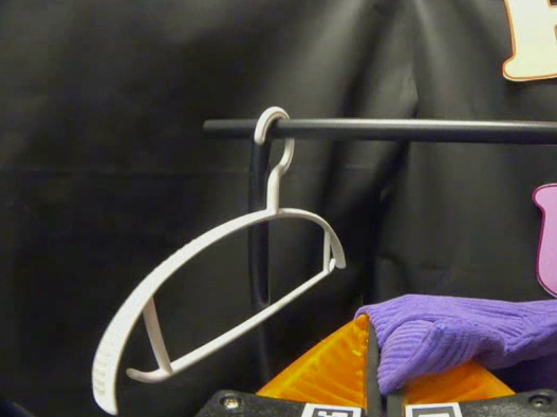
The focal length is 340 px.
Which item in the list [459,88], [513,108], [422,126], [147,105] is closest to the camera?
[422,126]

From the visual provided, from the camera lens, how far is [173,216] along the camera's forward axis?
431mm

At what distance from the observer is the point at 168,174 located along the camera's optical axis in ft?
1.362

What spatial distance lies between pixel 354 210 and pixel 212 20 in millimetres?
451

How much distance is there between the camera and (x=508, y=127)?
175mm

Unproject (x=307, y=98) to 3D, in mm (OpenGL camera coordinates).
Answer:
(40, 200, -520)

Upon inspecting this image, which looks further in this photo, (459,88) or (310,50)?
(459,88)

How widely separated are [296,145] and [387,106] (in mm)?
249

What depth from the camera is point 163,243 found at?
42.8 centimetres

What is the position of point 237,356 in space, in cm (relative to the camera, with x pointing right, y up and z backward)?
(-8.3, -26.8, -50.0)

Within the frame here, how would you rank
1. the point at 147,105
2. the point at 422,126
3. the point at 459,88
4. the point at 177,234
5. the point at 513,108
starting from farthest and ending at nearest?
1. the point at 459,88
2. the point at 513,108
3. the point at 177,234
4. the point at 147,105
5. the point at 422,126

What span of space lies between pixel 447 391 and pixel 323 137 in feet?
0.667

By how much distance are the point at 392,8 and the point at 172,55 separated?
576 millimetres

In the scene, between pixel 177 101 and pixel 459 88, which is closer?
pixel 177 101

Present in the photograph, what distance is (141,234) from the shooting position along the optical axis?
0.406 m

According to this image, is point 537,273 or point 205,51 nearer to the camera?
point 205,51

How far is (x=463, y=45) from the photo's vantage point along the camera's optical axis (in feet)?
1.899

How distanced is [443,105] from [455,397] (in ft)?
2.302

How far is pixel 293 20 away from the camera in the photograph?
1.590ft

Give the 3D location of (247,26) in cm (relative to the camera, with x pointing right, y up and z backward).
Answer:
(-6.4, 29.5, -43.5)

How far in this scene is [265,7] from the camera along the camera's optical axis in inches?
17.59

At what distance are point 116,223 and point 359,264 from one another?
50.5 centimetres

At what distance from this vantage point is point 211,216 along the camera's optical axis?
0.465m
